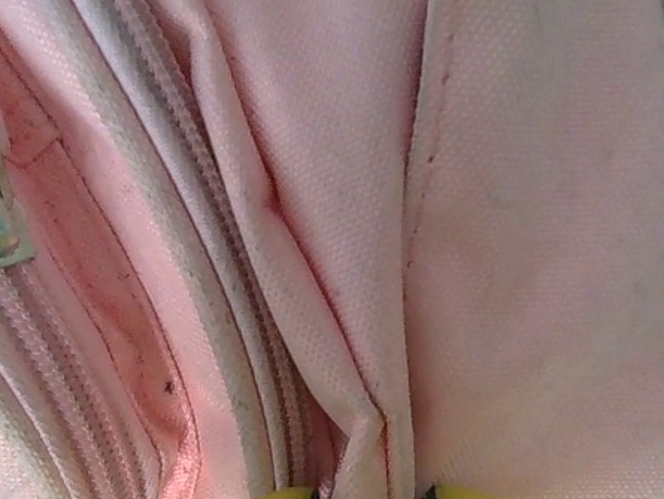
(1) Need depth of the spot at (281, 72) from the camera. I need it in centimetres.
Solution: Roughly 8.6 centimetres.
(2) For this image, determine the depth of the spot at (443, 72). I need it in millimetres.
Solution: Roughly 85 millimetres.
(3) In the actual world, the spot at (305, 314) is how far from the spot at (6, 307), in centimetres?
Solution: Roughly 4.9 centimetres.
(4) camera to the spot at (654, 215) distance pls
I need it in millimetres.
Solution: Roughly 98 millimetres.
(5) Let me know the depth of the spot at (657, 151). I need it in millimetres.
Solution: Roughly 97 millimetres.
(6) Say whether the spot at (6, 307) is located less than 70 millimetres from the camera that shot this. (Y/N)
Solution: N.
